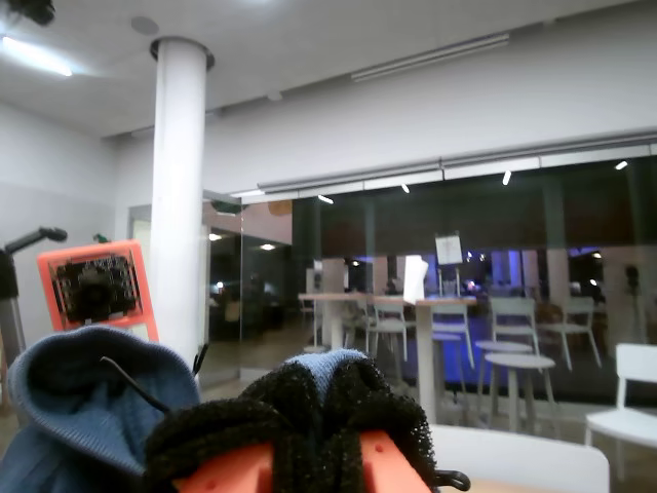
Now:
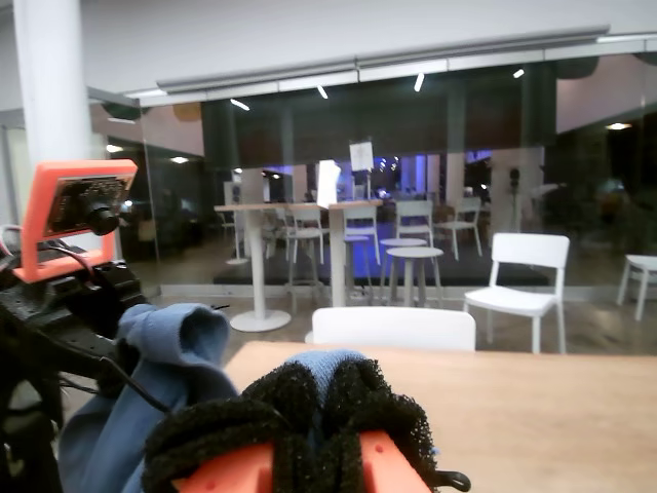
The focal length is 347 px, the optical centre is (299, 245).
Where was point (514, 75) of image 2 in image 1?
[617, 167]
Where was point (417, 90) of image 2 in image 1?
[506, 186]
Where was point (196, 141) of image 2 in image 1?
[285, 231]
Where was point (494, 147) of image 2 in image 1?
[602, 243]
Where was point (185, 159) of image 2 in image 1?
[272, 246]
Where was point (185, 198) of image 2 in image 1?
[269, 282]
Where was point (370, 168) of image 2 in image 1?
[458, 262]
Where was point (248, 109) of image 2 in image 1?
[332, 202]
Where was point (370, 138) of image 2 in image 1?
[457, 232]
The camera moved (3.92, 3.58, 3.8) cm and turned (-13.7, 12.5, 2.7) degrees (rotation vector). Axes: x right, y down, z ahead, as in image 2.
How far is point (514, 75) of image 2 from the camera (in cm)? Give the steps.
Match in image 1: (617, 167)
Lens distortion: small
Without the rotation = (617, 167) rotated by (13.7, -12.5, -2.7) degrees = (513, 81)
Parallax in y = 81 - 75 = 6 px, too small to triangulate
Estimated depth: about 297.0 cm
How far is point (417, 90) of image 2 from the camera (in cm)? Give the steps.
Match in image 1: (506, 186)
Lens distortion: small
Without the rotation = (506, 186) rotated by (13.7, -12.5, -2.7) degrees = (420, 98)
Parallax in y = 98 - 90 = 8 px, too small to triangulate
Estimated depth: about 310.3 cm
